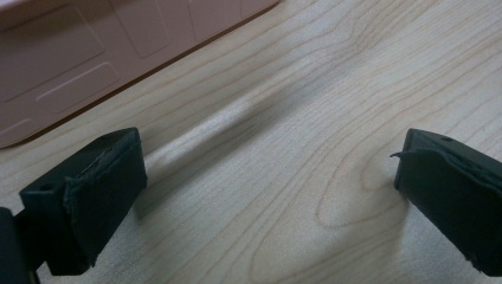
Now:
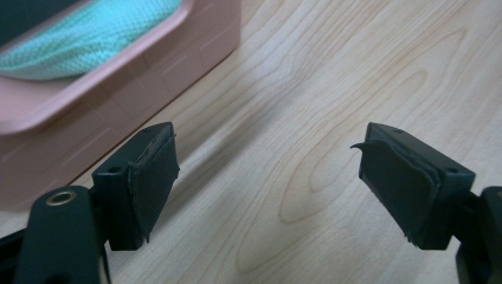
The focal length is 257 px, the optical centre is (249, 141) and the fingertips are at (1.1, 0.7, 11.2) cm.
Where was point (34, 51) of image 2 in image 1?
out of view
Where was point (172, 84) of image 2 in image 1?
[199, 25]
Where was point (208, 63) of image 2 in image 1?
[248, 10]
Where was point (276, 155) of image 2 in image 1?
[320, 135]
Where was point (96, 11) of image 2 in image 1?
out of view
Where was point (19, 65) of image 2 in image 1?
out of view
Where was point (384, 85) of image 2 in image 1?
[471, 70]
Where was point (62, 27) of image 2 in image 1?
out of view
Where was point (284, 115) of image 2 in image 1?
[336, 87]
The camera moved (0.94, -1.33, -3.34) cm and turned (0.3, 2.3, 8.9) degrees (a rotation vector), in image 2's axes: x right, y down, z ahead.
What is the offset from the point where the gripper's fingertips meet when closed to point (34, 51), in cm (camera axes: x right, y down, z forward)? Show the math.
Same point in image 1: out of view, so can't triangulate
Depth ≈ 12.7 cm
Right of the camera = (x - centre x) · depth / focal length = (34 - 249) · 12.7 / 257 = -10.6 cm
Down from the camera = (y - centre y) · depth / focal length = (51 - 141) · 12.7 / 257 = -4.4 cm
From the fingertips = (right, down, depth) - fingertips = (-10.6, -4.4, 12.7) - (1.1, 0.7, 11.2) = (-11.7, -5.1, 1.5) cm
Would the fingertips close on that exact spot? no
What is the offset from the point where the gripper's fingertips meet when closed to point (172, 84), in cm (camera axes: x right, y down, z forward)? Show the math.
Same point in image 1: (199, 25)
Lens distortion: small
Corrected for the turn = (199, 25) rotated by (-0.3, -2.3, -8.9) degrees = (171, 35)
Parallax in y = 35 - 84 = -49 px
Pixels from centre = 35 - 141 = -106 px
Depth = (focal length · move down - pixels from centre · move ahead) / parallax = (257 · (-1.33) - (-106) · (-3.34)) / (-49) = (-341.81 - 354.04) / (-49) = -695.85 / (-49) = 14.2 cm
Right of the camera = (x - centre x) · depth / focal length = (172 - 249) · 14.2 / 257 = -4.3 cm
Down from the camera = (y - centre y) · depth / focal length = (84 - 141) · 14.2 / 257 = -3.1 cm
From the fingertips = (right, down, depth) - fingertips = (-4.3, -3.1, 14.2) - (1.1, 0.7, 11.2) = (-5.4, -3.8, 3.0) cm
Would the fingertips close on that exact spot? no
